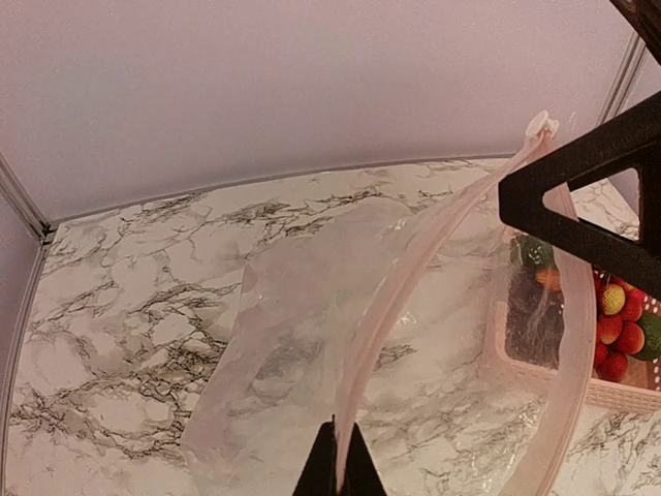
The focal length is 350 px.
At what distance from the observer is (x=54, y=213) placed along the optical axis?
0.517m

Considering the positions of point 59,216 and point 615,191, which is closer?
point 59,216

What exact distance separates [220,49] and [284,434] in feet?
1.561

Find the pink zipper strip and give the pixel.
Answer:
(398,289)

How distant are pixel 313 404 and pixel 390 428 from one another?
0.275ft

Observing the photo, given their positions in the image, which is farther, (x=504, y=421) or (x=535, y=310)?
(x=535, y=310)

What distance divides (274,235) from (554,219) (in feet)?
1.374

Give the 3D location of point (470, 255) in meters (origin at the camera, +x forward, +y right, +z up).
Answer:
(0.458, 0.184, -0.001)

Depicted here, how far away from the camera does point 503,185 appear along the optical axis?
10.3 centimetres

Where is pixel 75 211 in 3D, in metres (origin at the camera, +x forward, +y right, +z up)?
(0.530, -0.494, 0.082)

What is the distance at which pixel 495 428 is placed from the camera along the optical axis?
31.8cm

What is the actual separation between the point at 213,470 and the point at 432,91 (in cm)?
59.5

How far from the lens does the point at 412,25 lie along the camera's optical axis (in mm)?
414

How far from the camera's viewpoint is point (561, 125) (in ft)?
1.935

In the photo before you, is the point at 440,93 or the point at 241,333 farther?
the point at 440,93

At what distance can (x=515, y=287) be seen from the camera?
411mm

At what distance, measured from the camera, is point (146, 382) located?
1.135 feet

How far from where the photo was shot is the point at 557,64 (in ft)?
1.572
